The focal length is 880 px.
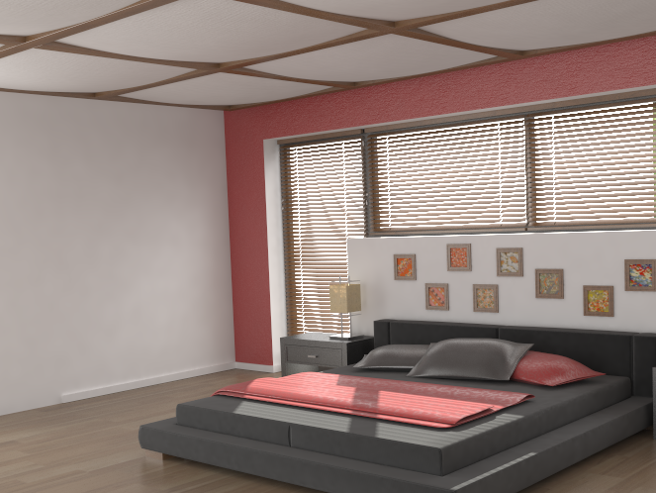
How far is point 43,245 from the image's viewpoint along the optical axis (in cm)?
671

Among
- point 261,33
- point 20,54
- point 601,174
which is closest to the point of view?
point 261,33

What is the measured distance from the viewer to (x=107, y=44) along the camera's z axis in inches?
189

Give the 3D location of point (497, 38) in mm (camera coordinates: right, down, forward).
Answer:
(959, -1183, 5142)

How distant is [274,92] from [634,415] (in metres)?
3.44

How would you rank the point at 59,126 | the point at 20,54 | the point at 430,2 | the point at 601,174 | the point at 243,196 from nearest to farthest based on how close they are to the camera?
the point at 430,2 < the point at 20,54 < the point at 601,174 < the point at 59,126 < the point at 243,196

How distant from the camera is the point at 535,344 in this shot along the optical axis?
19.4 feet

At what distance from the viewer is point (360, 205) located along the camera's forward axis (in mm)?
7409

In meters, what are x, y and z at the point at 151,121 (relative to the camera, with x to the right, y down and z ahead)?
(-1.52, -1.08, 7.54)

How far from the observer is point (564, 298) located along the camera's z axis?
597 cm

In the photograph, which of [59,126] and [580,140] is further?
[59,126]

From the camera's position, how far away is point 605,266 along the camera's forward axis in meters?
5.78

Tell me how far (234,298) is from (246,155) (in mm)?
1336

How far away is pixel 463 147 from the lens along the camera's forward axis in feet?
22.2

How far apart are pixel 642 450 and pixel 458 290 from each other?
1.94 meters

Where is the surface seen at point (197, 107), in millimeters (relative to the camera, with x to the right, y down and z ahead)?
(-1114, -1181, 7482)

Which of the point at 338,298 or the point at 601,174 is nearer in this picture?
the point at 601,174

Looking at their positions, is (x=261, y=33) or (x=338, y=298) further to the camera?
(x=338, y=298)

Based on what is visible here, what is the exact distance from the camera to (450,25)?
4.87 metres

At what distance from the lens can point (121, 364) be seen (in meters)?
7.24

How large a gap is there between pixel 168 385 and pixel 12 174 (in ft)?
7.23

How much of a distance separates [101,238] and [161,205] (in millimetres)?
698

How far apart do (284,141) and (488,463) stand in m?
4.45
